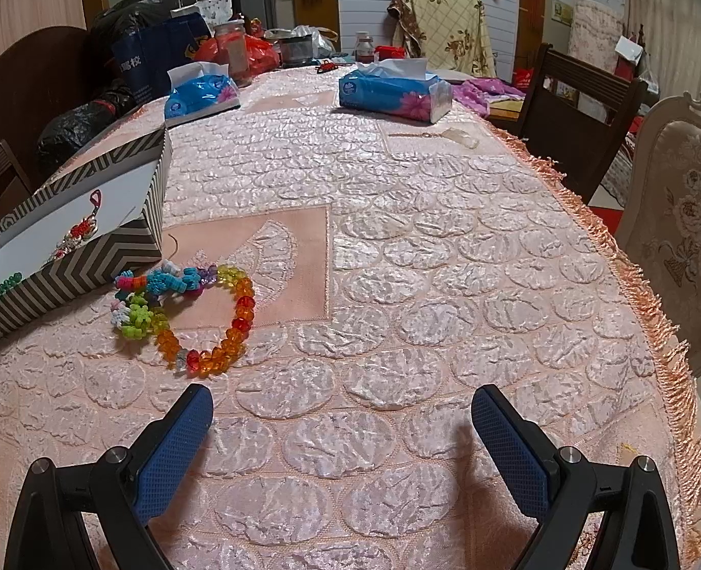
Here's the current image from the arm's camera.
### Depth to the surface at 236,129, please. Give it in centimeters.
35.9

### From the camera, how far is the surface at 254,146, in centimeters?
30.7

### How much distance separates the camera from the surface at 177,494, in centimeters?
9.1

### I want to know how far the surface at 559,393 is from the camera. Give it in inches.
4.6

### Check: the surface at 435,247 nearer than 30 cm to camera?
Yes.

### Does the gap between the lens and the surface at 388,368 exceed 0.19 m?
No.

